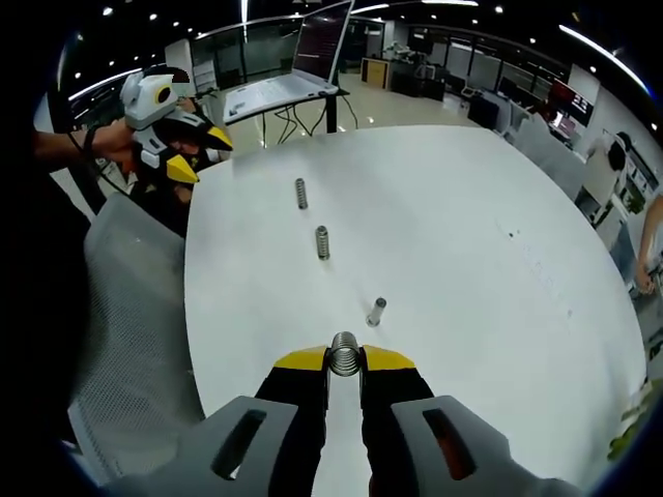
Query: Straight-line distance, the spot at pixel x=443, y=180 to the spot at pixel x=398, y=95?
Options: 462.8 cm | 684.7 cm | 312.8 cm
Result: 462.8 cm
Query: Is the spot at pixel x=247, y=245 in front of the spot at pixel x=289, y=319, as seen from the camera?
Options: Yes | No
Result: No
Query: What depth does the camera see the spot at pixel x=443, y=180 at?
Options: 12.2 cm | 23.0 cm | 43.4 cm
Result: 43.4 cm
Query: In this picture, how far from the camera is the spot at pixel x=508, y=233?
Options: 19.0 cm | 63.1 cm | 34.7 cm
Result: 34.7 cm
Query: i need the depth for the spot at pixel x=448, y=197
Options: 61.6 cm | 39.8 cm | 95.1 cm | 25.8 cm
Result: 39.8 cm
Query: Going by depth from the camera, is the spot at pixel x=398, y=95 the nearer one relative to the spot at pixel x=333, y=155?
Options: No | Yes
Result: No
